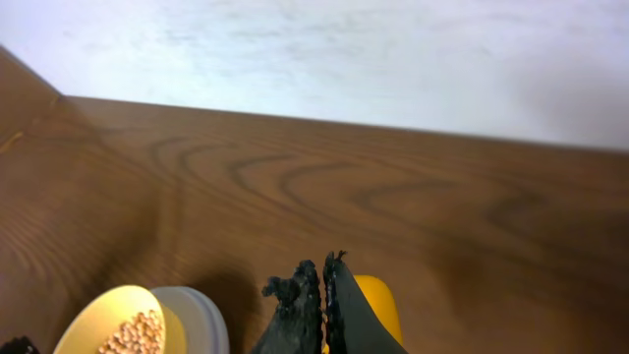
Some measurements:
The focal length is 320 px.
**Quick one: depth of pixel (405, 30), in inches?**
11.5 inches.

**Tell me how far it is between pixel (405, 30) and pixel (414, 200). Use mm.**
168 millimeters.

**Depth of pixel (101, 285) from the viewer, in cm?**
42.1 centimeters.

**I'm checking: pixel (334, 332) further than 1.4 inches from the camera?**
Yep.

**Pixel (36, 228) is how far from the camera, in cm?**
54.5 centimeters.

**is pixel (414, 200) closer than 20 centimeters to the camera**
Nope.

